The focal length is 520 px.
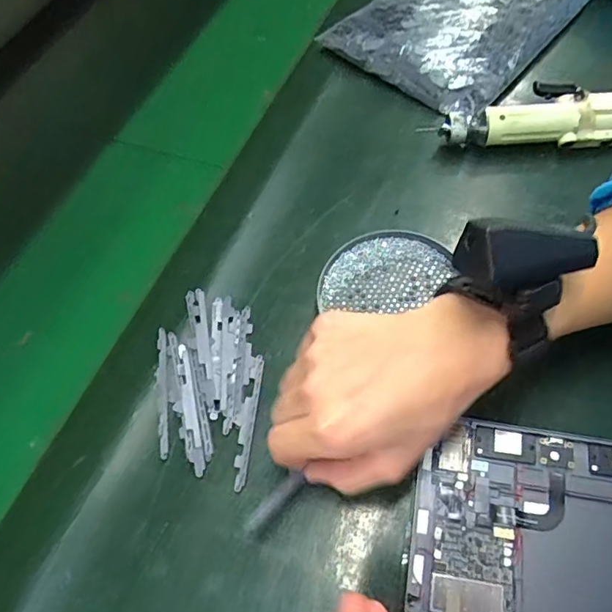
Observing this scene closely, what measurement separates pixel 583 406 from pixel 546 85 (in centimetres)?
28.9

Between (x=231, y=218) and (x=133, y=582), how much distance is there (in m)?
0.276

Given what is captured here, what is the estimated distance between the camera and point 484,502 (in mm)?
303

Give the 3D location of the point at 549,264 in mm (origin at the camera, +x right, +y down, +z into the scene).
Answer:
(122, -21, 254)

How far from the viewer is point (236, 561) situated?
1.059ft

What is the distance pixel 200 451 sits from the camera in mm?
357

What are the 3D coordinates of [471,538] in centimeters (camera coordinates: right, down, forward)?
(9.6, 13.4, 29.4)

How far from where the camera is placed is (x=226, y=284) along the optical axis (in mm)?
418

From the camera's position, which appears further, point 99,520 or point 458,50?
point 458,50

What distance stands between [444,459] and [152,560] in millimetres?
190

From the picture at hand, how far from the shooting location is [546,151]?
0.461m

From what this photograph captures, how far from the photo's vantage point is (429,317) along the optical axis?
28.8cm

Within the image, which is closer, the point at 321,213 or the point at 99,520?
the point at 99,520

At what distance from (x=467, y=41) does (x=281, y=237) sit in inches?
10.73

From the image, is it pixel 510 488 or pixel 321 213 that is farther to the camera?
pixel 321 213

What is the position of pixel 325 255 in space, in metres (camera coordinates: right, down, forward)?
(0.017, -0.042, 0.432)

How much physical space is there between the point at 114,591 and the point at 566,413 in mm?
316

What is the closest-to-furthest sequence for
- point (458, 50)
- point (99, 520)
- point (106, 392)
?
point (99, 520) → point (106, 392) → point (458, 50)

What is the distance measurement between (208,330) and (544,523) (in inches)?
10.22

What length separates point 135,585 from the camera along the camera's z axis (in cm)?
32.1

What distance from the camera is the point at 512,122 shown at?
1.476 ft

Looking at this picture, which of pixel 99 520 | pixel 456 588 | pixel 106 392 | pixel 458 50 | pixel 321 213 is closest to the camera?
pixel 456 588

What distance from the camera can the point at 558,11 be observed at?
543mm
